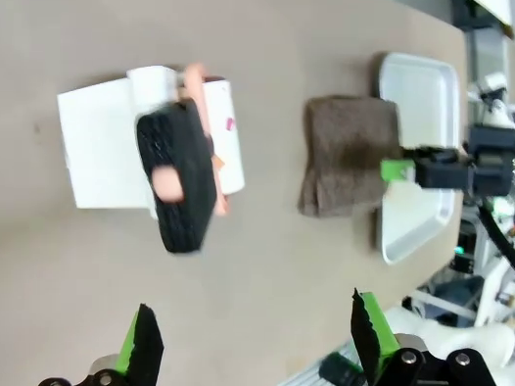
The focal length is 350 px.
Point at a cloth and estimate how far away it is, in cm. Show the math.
Pixel: (351, 132)
Edge pixels: (347, 215), (355, 98)
Size in the image = √((355 − 347)² + (215 − 98)²) = 117 px
True size ≈ 14.7 cm
Distance from the camera = focal length × true size ÷ size in the image = 350 × 14.7 ÷ 117 = 44.0 cm
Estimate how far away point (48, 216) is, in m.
0.28
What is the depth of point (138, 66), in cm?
29.6
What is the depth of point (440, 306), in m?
2.09
